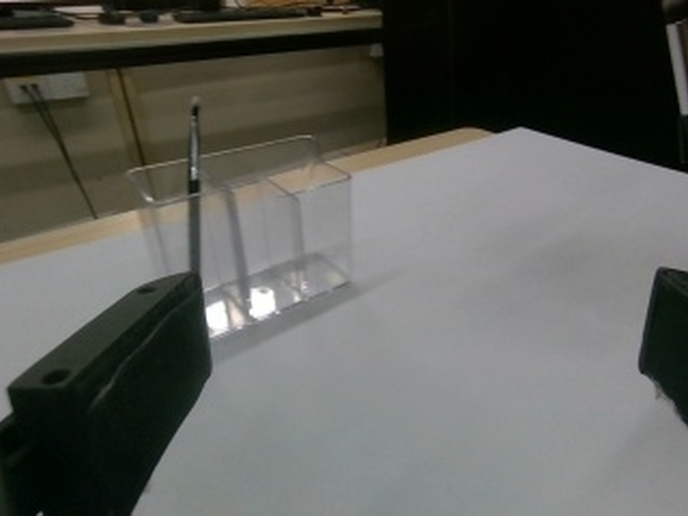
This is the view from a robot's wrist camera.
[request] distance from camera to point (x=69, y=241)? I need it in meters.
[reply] 0.48 meters.
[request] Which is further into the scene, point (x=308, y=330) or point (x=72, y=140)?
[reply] Point (x=72, y=140).
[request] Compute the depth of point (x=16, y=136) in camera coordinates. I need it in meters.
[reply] 1.26 meters.
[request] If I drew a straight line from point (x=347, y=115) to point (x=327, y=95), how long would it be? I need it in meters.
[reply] 0.13 meters.
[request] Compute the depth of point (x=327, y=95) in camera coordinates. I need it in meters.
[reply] 1.80 meters.
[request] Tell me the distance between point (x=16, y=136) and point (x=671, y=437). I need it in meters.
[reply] 1.50 meters.
